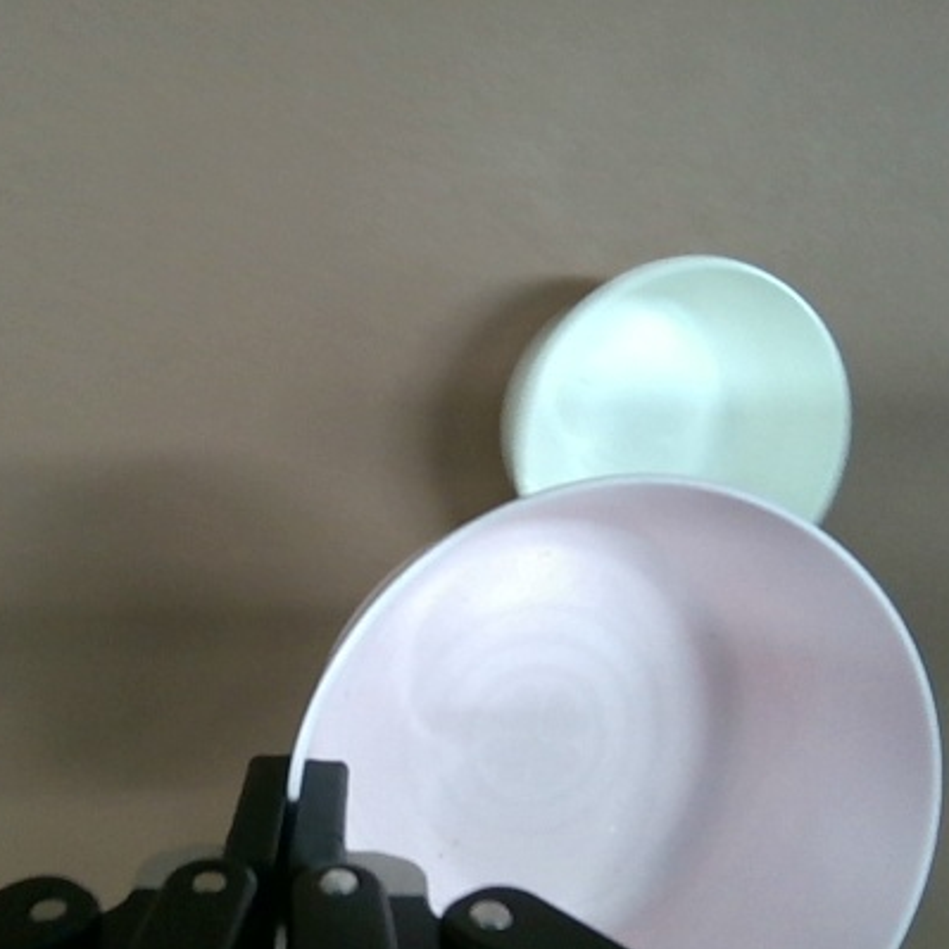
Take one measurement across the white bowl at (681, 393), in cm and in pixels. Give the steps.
True size ≈ 11.8 cm
Edges: (520, 366), (849, 397)
Size in the image = sqrt((849 - 520)^2 + (397 - 366)^2) = 330 px
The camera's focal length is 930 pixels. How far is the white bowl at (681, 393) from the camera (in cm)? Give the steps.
Distance from the camera = focal length * true size / size in the image = 930 * 11.8 / 330 = 33.3 cm
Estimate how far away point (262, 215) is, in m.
0.301
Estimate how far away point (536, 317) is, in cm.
32.5
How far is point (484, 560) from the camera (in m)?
0.185
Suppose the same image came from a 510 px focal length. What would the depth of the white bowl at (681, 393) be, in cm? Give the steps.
Distance from the camera = focal length * true size / size in the image = 510 * 11.8 / 330 = 18.2 cm
